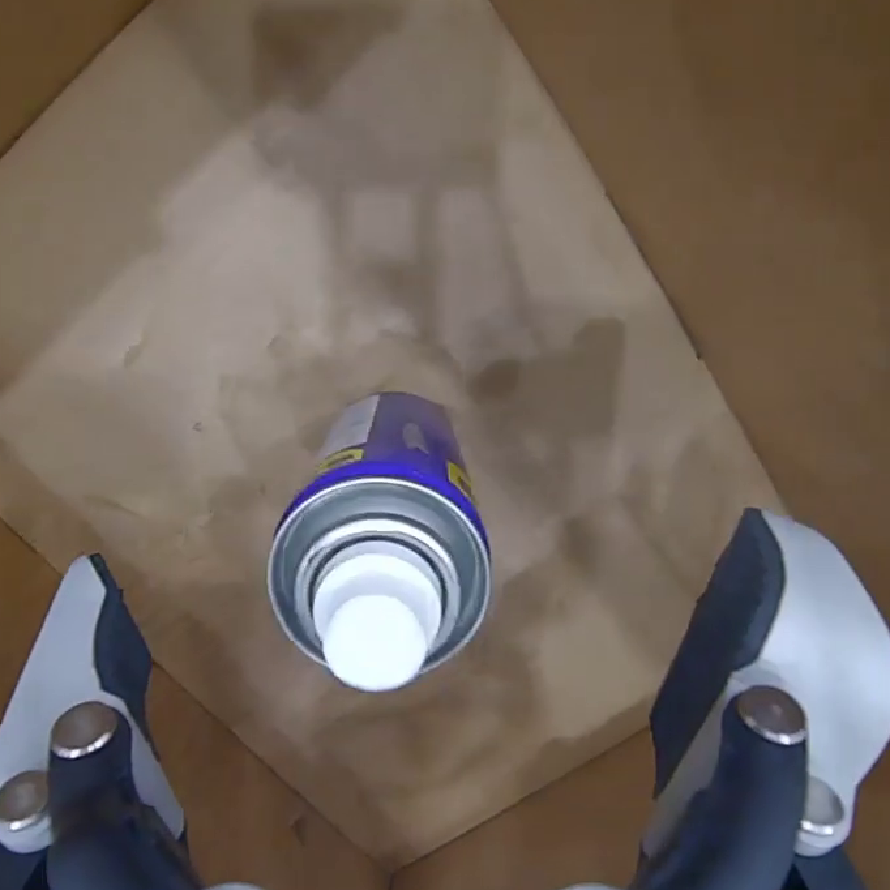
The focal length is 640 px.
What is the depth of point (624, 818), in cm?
22.1
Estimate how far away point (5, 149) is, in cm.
18.1
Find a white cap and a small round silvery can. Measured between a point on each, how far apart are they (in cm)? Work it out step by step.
White cap: pixel (376, 607), depth ≈ 10.5 cm
Small round silvery can: pixel (383, 550), depth ≈ 11.1 cm
Difference in the image plane ≈ 0.9 cm
Depth difference = 11.1 − 10.5 = 0.6 cm
Total distance = √(difference in the image plane² + depth difference²) = √(0.9² + 0.6²) = 1.1 cm
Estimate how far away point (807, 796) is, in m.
0.076
